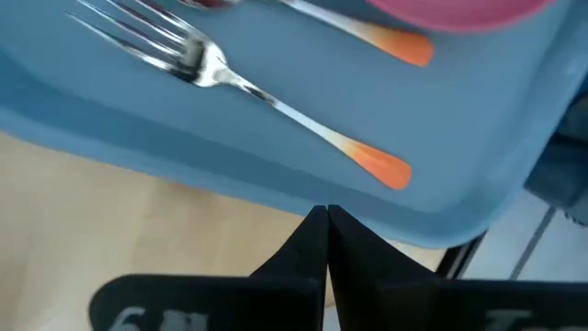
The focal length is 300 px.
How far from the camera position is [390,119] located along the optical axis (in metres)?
0.20

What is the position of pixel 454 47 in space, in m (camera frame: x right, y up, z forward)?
(0.109, 0.084, 0.203)

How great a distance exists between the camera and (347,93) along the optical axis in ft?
0.61

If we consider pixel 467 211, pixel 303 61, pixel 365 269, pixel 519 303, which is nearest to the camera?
pixel 519 303

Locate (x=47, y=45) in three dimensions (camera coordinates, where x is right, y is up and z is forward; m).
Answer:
(-0.112, 0.055, 0.132)

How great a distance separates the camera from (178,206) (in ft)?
0.57

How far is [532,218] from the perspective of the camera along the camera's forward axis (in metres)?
0.29

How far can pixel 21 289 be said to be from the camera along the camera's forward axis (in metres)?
0.16

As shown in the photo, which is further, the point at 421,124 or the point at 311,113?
the point at 421,124

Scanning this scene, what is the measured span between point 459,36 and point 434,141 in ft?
0.24

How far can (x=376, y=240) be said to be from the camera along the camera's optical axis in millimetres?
76

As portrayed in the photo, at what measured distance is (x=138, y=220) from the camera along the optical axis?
0.17 metres

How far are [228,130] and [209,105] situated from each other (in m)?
0.02

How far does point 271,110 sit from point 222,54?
0.04m

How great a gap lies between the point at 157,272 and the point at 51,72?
4.78 inches

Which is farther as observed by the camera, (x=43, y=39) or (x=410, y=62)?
(x=410, y=62)

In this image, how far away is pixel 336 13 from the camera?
0.17 metres
